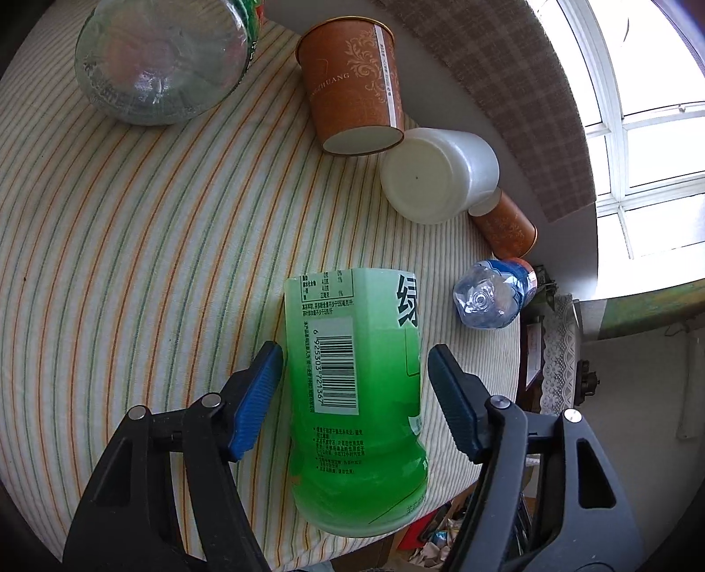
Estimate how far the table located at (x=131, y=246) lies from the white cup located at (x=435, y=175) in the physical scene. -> They're about 17 centimetres apart.
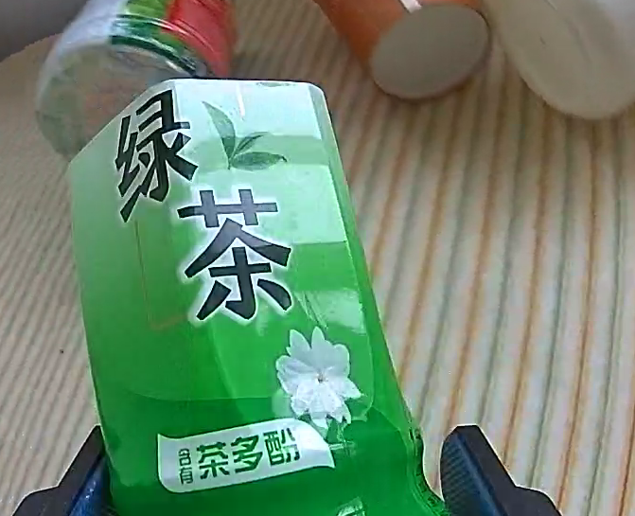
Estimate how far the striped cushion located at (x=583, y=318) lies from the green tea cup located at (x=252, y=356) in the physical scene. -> They're about 12 centimetres apart.
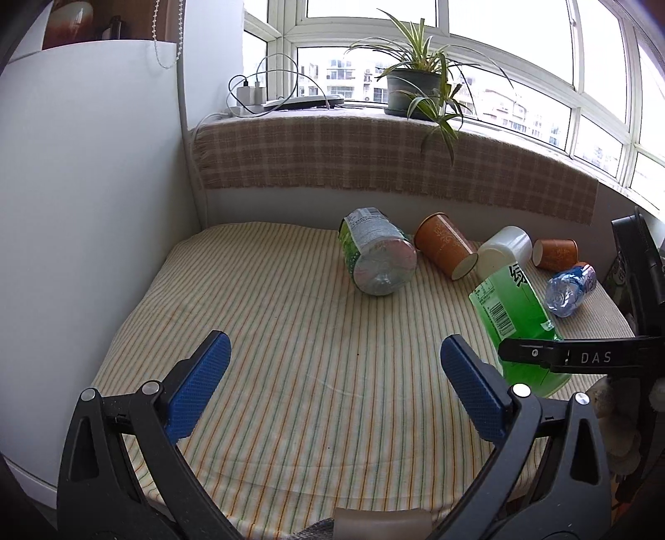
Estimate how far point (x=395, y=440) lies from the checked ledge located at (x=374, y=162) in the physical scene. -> They're about 40 centimetres apart.
